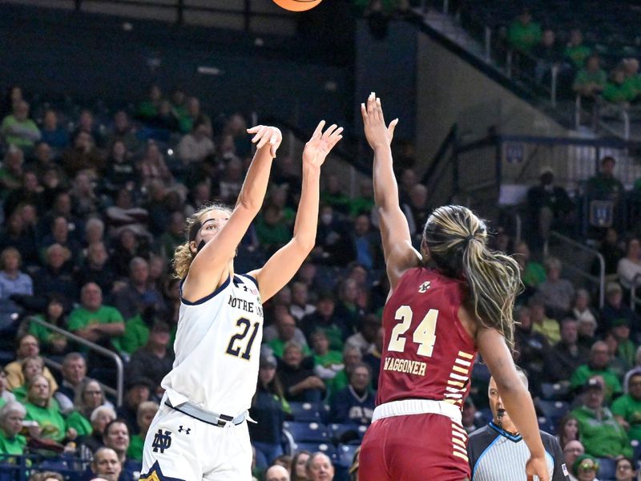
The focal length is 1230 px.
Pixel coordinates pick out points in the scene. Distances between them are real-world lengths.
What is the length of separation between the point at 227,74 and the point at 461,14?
4.01 m

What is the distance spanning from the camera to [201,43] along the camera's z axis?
20.6m

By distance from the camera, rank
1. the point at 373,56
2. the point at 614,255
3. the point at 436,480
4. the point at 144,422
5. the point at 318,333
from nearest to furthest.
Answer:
the point at 436,480 → the point at 144,422 → the point at 318,333 → the point at 614,255 → the point at 373,56

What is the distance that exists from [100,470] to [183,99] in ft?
32.3

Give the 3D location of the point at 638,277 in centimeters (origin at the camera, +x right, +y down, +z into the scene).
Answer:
(424, 50, 1642)

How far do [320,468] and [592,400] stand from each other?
4165 millimetres

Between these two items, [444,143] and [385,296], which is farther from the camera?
[444,143]

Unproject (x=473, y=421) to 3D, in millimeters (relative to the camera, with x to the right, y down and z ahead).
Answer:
(1506, 1773, 12117)

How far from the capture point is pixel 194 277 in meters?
5.31

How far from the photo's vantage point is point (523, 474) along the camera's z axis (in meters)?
6.54

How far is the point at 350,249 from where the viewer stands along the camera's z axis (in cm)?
1567

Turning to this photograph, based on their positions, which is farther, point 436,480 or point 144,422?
point 144,422

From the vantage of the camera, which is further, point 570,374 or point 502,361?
point 570,374

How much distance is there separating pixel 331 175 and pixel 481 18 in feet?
13.1

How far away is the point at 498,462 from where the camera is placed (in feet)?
21.4

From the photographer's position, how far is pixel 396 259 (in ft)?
17.2

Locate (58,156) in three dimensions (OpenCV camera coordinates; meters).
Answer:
(-3.32, -1.06, 15.64)

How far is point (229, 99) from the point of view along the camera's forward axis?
67.6 feet

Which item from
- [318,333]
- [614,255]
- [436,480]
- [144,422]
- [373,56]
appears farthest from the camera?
[373,56]

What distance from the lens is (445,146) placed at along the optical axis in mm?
18922

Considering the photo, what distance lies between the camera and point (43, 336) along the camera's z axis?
39.5 feet

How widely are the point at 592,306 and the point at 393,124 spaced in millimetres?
10821

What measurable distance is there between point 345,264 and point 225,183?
1.91m
